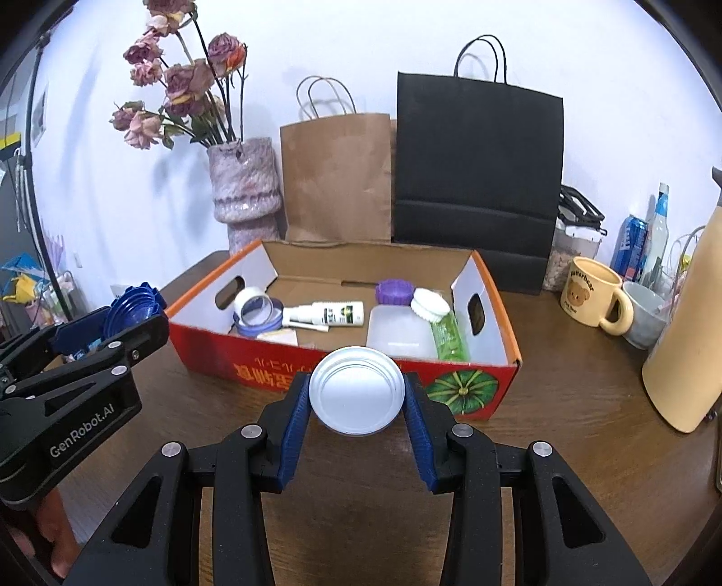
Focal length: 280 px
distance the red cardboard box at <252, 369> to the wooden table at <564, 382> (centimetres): 31.6
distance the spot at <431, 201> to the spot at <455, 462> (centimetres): 36.3
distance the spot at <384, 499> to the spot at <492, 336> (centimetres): 16.0
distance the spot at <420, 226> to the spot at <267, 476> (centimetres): 38.0
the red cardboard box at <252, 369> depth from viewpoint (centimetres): 22.8
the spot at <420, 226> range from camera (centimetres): 38.5
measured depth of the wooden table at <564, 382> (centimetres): 22.8
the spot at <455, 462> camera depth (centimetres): 6.5
